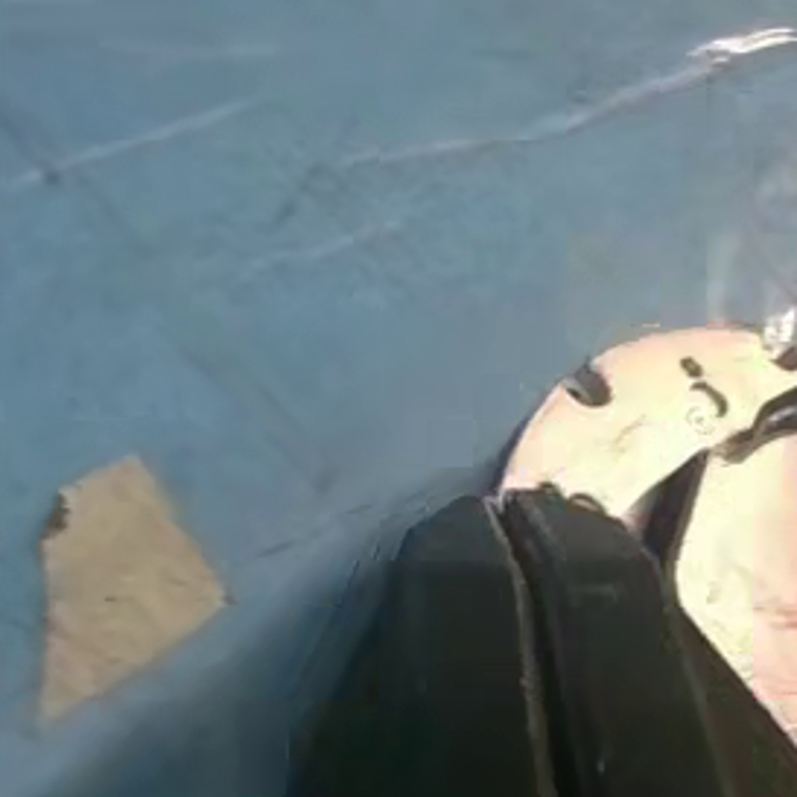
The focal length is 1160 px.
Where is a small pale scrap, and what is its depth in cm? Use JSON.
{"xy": [129, 582], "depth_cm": 13.8}
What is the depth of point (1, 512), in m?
0.14
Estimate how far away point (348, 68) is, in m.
0.20
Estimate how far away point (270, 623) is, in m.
0.14
